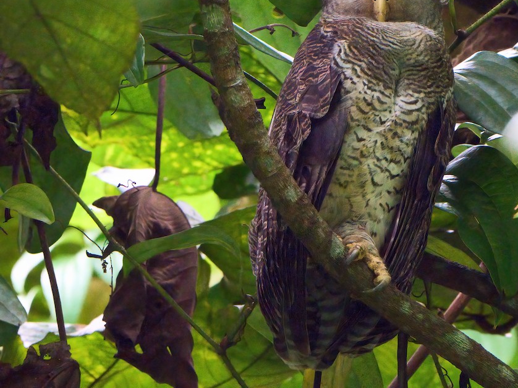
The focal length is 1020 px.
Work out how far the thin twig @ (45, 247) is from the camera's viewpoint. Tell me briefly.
96.7 centimetres, roughly.
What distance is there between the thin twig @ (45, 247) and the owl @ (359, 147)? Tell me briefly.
Roughly 31.7 centimetres.
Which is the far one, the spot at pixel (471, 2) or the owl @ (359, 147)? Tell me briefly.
Probably the spot at pixel (471, 2).
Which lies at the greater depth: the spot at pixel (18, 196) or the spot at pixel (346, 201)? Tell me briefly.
Farther: the spot at pixel (346, 201)
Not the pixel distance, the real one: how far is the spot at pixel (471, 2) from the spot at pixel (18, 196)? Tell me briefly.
~60.1 centimetres
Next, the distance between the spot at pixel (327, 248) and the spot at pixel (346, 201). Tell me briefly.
Somewhere around 20.2 centimetres.
